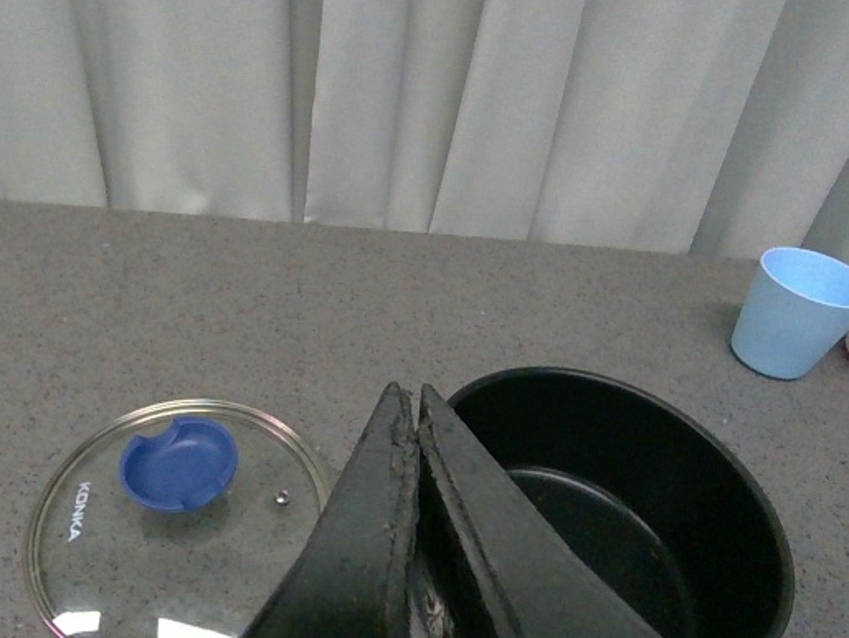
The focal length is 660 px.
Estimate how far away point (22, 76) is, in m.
0.58
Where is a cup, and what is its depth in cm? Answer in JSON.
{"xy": [805, 301], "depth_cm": 47.4}
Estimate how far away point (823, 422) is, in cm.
49.1
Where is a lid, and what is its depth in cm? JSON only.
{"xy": [144, 589], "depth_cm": 34.3}
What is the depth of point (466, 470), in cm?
7.8
